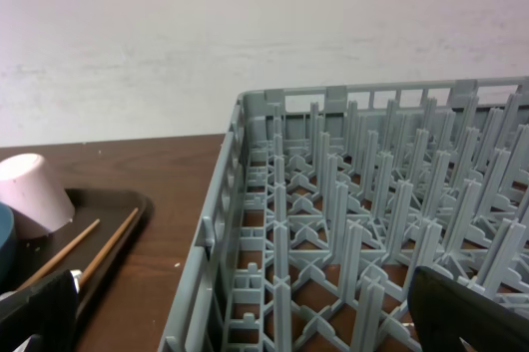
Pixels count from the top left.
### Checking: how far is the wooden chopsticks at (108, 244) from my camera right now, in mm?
353 millimeters

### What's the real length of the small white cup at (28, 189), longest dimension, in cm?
10.1 centimeters

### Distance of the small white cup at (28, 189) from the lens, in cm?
35.4 centimeters

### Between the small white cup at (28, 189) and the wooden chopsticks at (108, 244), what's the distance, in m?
0.107 meters

